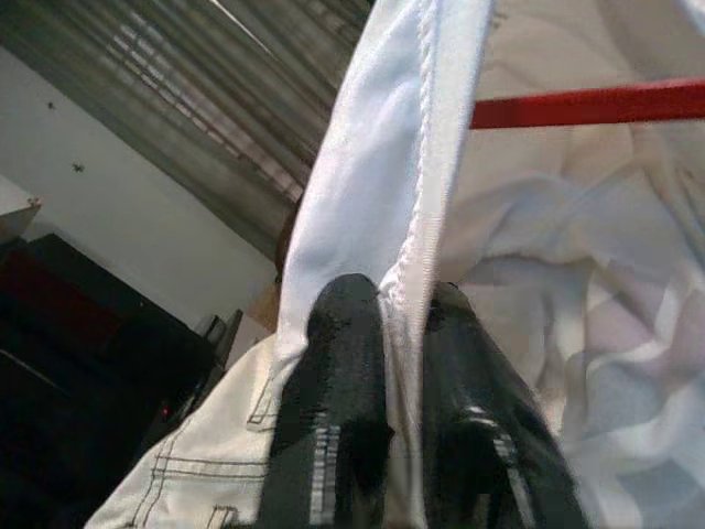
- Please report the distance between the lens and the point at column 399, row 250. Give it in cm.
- approximately 9.9cm
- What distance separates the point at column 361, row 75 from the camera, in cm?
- approximately 10.6cm
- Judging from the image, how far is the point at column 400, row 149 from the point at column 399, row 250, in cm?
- approximately 2.3cm
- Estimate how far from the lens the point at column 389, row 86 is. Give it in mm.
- approximately 99mm
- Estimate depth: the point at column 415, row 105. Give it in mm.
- approximately 94mm
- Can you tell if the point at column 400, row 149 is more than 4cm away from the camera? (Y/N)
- Y
